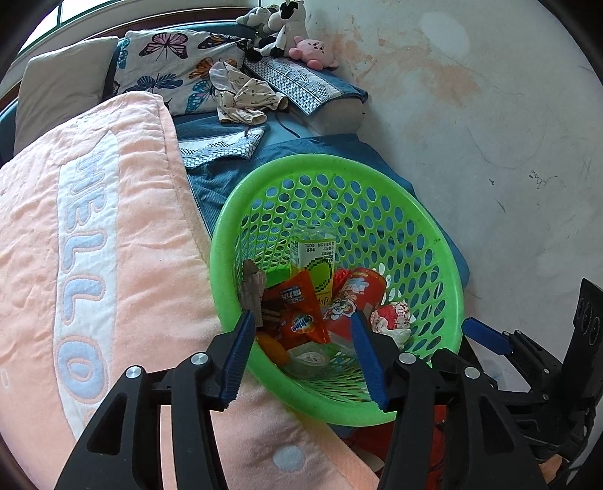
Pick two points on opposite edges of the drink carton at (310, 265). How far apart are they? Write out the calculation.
Physical span ≈ 5.9 cm
Opposite edges: (290, 264), (334, 267)
Span in pixels = √((334 - 290)² + (267 - 264)²) = 44 px
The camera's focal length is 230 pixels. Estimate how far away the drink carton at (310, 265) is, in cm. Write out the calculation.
Distance from the camera = focal length · physical span / span in pixels = 230 · 5.9 / 44 = 30.8 cm
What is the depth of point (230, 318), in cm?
13.4
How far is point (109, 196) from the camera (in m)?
0.17
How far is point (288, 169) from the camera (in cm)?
22.0
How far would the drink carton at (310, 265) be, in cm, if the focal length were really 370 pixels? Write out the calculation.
Distance from the camera = focal length · physical span / span in pixels = 370 · 5.9 / 44 = 49.6 cm
